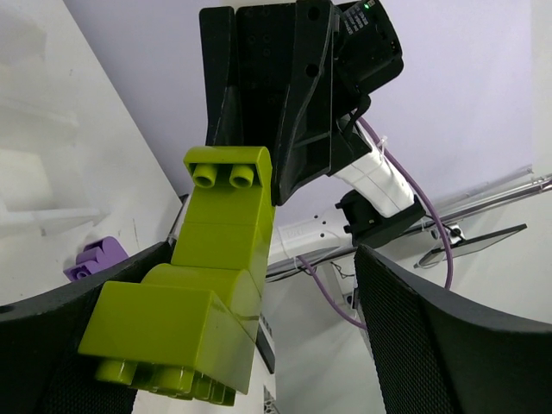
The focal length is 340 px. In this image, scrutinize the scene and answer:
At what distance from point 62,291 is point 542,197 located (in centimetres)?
116.9

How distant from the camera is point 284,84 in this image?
20.9 cm

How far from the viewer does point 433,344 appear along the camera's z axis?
7.7cm

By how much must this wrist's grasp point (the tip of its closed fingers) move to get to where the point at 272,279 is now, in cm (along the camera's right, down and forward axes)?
(-0.2, 18.3, 82.0)

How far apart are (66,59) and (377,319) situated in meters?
0.654

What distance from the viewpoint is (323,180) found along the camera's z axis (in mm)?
855

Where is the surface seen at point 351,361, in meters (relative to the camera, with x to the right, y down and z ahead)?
(0.302, 0.602, 1.323)

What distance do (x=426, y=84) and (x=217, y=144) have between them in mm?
702

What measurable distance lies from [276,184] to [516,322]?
0.108 m

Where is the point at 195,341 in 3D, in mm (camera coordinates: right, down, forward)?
(-19, 31, 79)

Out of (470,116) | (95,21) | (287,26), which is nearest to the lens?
(287,26)

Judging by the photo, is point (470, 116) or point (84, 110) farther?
point (470, 116)

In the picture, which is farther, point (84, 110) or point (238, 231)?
point (84, 110)

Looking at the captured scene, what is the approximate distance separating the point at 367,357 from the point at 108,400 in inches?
54.59

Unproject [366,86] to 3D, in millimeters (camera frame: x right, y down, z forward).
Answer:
(82, -109, 300)

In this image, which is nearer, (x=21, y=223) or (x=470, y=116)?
(x=21, y=223)

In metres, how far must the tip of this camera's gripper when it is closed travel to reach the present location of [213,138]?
0.067

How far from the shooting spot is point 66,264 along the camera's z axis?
0.410 metres

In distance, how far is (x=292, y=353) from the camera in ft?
4.220

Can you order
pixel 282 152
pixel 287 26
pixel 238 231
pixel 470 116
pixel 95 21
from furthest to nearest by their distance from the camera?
pixel 470 116, pixel 95 21, pixel 287 26, pixel 282 152, pixel 238 231

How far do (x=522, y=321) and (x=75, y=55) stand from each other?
72.3 cm

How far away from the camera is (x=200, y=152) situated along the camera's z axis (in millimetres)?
137

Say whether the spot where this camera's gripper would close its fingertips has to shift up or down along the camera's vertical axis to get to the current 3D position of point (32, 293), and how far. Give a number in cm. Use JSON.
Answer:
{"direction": "down", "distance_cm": 7.2}

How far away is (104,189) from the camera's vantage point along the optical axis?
0.536 m

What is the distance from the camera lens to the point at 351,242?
55.7 centimetres

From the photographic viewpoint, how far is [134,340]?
0.265 ft

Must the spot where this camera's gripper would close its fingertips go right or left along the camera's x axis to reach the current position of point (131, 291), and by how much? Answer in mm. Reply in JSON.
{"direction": "left", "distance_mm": 32}
